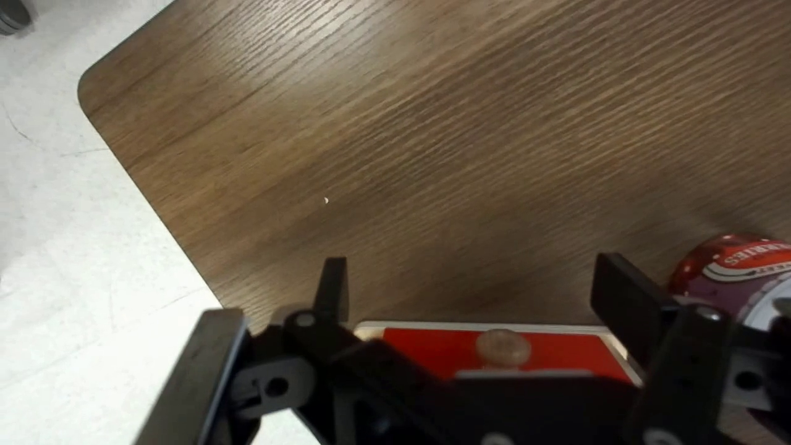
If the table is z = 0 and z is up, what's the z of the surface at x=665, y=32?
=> ~0.0cm
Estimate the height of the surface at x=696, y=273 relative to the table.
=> ~1.7cm
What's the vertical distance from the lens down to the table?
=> ~23.4cm
